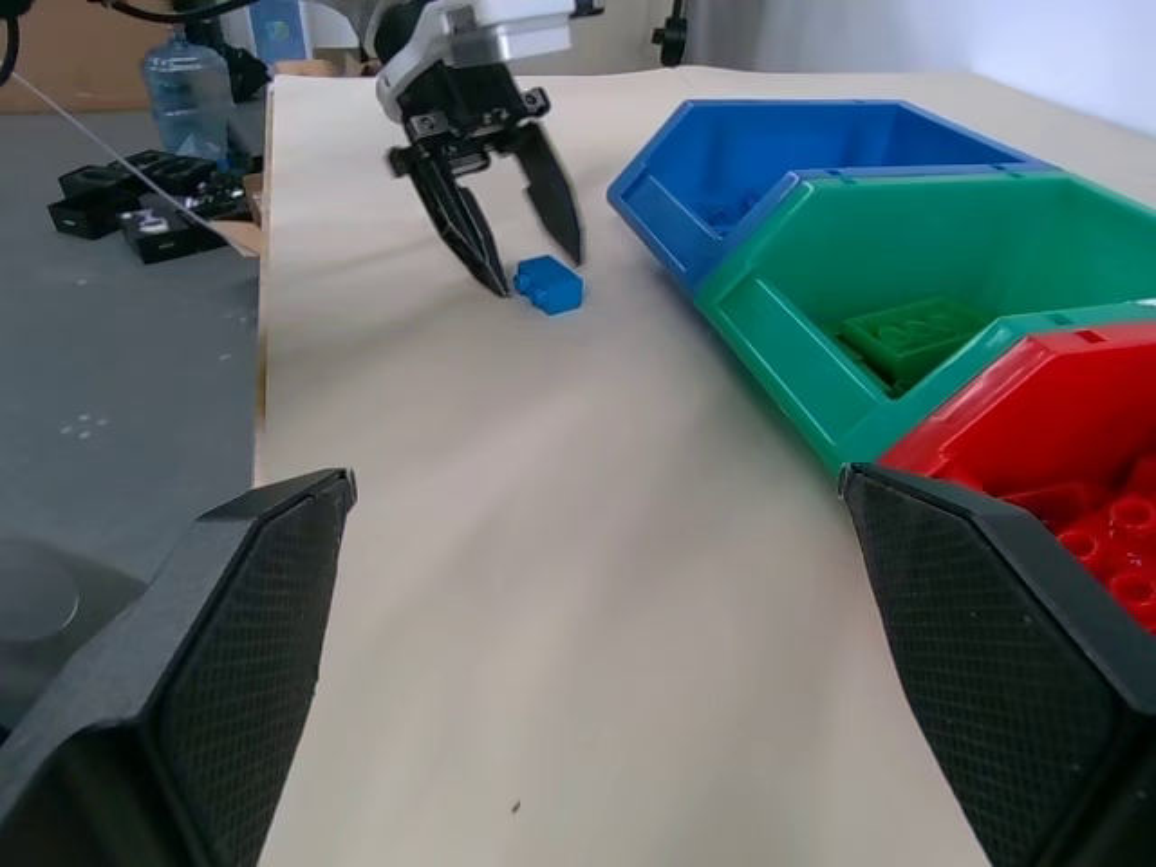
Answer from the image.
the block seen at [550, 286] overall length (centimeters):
3.7
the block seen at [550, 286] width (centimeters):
2.6
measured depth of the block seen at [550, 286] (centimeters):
33.9
